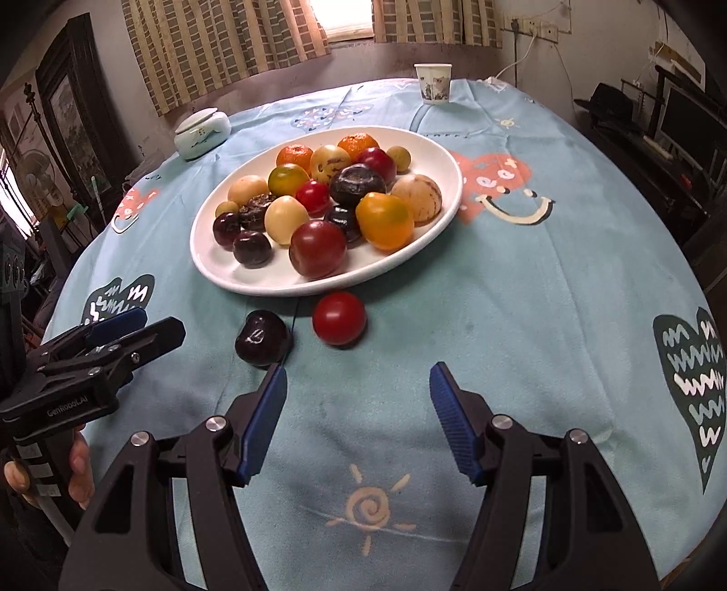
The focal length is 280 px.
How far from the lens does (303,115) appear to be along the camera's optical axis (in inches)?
18.94

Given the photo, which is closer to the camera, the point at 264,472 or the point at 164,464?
the point at 164,464

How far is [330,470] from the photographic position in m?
0.126

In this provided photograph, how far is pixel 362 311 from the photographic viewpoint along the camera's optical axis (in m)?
0.165

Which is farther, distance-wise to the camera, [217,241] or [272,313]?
[217,241]

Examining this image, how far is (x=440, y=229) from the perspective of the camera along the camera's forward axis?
6.73 inches

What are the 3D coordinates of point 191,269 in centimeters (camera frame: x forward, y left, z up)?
(24.3, 16.9, 2.8)

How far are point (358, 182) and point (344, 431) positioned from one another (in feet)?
0.563

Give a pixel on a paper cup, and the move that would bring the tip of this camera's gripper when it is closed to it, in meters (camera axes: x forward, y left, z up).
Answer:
(434, 83), offset (0.257, -0.135, 0.427)

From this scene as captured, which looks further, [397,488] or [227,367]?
[227,367]

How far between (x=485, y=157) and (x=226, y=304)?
12.27 inches

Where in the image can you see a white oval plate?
(214,268)

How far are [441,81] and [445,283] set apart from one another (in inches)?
17.37

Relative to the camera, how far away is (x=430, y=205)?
7.61 inches

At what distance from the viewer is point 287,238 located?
21.2cm

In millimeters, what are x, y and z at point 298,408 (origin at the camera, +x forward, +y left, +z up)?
(150, 36, -64)

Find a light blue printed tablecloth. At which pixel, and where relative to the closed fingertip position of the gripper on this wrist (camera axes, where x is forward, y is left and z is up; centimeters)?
[523,296], offset (3.8, -11.0, 3.7)

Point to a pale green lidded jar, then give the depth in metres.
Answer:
(202,132), 0.434 metres

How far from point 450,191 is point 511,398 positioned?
0.159 meters

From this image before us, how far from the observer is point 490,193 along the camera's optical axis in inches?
9.19

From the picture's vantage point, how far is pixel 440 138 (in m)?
0.317
